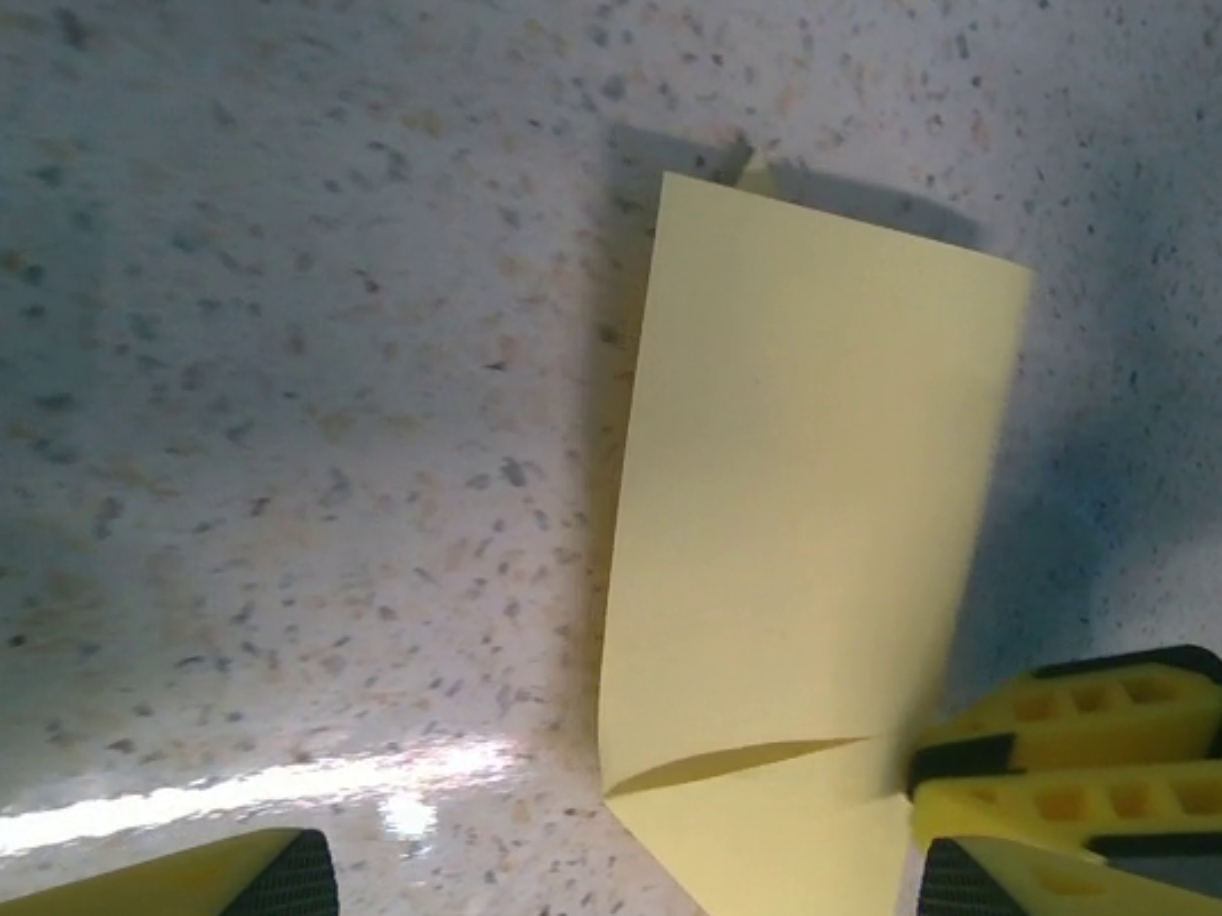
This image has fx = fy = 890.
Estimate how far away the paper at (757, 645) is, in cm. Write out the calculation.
Real size ≈ 13.4 cm
Endpoints: (701, 902), (850, 221)
Size in pixels = √((850 - 701)² + (902 - 221)²) = 697 px
Distance from the camera = focal length × real size / size in pixels = 890 × 13.4 / 697 = 17.1 cm
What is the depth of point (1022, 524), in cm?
22.3
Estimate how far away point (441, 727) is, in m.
0.137
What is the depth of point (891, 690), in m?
0.195
